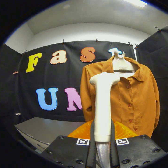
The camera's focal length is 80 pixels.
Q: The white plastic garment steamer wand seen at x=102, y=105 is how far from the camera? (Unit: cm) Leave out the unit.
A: 12.5
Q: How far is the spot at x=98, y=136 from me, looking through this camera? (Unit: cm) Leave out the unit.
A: 8.4
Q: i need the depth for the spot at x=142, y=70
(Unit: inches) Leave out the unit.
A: 12.5
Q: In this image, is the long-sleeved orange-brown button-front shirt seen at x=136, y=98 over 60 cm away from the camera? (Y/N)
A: N
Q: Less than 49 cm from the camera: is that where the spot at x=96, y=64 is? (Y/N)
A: Y
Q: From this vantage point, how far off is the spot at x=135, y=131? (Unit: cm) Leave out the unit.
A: 24.8
